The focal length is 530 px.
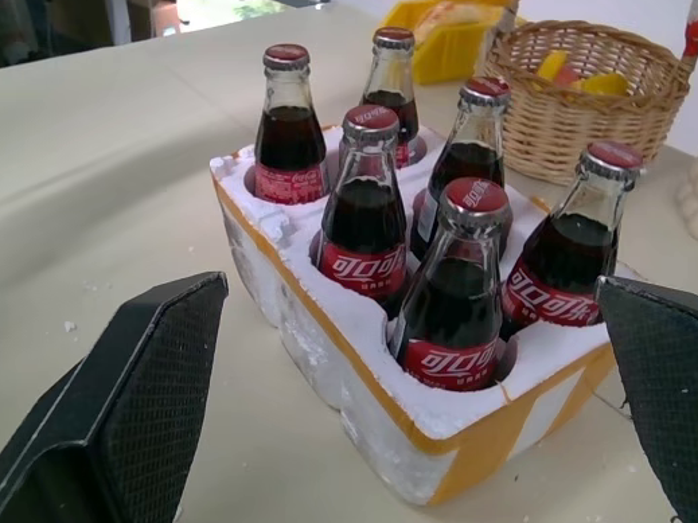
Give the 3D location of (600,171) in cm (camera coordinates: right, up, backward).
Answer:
(11.2, 4.0, -23.8)

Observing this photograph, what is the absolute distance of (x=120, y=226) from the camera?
18.24 inches

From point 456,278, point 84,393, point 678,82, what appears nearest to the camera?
point 84,393

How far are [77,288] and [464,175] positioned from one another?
0.302 meters

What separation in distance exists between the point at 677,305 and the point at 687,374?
0.010 meters

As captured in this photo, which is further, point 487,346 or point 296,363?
point 296,363

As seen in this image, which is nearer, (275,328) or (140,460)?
(140,460)

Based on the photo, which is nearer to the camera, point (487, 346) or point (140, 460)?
point (140, 460)

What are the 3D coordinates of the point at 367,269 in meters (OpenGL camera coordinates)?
(0.010, -0.004, -0.276)

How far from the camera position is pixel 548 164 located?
1.694 feet

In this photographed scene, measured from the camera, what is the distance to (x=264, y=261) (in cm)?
32.4

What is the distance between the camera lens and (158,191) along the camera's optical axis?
1.656ft

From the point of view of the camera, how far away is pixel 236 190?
342 millimetres

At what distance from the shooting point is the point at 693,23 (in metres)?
0.551

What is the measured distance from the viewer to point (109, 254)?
1.426 ft

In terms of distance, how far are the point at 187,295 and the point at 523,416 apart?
0.219 m

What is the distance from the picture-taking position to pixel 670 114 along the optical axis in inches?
20.71

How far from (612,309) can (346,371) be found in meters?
0.187

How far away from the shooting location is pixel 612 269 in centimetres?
27.5

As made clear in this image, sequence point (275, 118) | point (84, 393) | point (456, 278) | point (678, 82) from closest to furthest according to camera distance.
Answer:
1. point (84, 393)
2. point (456, 278)
3. point (275, 118)
4. point (678, 82)

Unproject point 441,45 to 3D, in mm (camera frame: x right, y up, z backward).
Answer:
(119, 278, -676)

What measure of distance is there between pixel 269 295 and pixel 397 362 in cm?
12.2
